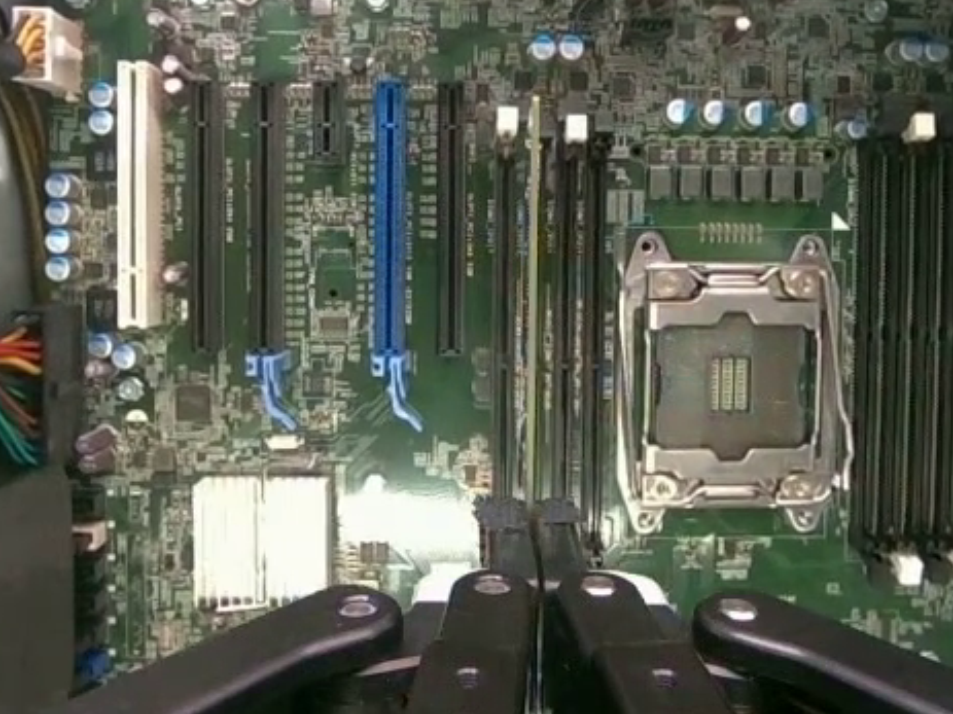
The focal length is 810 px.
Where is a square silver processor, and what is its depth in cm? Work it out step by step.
Pixel: (731, 385)
Edge pixels: (734, 264), (734, 505)
Size in pixels = 505 - 264 = 241 px
True size ≈ 8.2 cm
Depth = focal length * true size / size in pixels = 810 * 8.2 / 241 = 27.6 cm
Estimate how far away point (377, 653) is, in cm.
9.4
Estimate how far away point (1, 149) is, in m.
0.257
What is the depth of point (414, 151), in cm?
27.4
